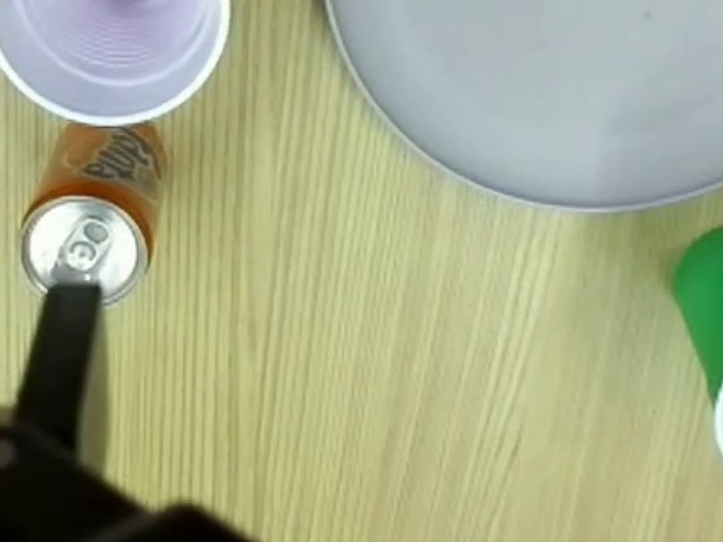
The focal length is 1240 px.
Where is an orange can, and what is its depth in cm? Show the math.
Location: (95, 206)
Endpoints: (34, 196), (156, 218)
Size in pixels = √((156 − 34)² + (218 − 196)²) = 124 px
Real size ≈ 5.2 cm
Depth = focal length × real size / size in pixels = 1240 × 5.2 / 124 = 52.0 cm
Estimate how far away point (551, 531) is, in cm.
67.4
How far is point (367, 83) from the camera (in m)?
0.58
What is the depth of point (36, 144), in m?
0.61
